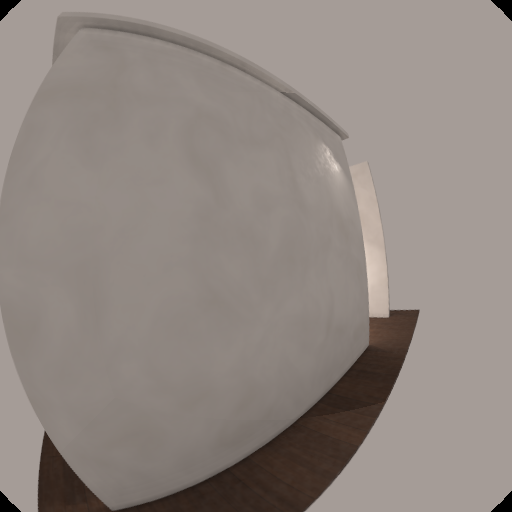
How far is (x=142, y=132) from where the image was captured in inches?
26.07

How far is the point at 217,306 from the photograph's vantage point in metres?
0.836

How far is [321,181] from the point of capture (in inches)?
61.11

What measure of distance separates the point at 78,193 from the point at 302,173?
1.324 metres

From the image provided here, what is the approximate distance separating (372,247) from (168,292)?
306.2 centimetres

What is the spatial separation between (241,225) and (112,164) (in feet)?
2.039

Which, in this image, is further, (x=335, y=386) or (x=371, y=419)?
(x=335, y=386)

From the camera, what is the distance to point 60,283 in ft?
1.474

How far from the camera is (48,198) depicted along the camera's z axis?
16.77 inches

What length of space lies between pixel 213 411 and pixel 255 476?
0.488m

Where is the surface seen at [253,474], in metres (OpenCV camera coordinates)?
(-0.013, 1.136, 0.662)

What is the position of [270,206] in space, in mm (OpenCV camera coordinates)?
(79, -268, 1111)

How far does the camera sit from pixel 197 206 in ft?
2.689

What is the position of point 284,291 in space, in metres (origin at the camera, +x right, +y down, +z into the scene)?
(0.154, 0.192, 1.116)

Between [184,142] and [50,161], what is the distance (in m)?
0.572

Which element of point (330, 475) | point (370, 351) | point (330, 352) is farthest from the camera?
point (370, 351)

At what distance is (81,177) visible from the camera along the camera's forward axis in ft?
1.667

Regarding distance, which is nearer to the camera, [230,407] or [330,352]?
[230,407]

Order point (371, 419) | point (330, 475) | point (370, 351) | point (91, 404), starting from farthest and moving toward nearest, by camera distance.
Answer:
point (370, 351), point (371, 419), point (330, 475), point (91, 404)

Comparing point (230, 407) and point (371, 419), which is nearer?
point (230, 407)

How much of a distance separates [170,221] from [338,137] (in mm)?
2227

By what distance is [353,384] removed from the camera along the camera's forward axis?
137.6 centimetres

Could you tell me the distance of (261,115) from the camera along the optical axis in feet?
3.810
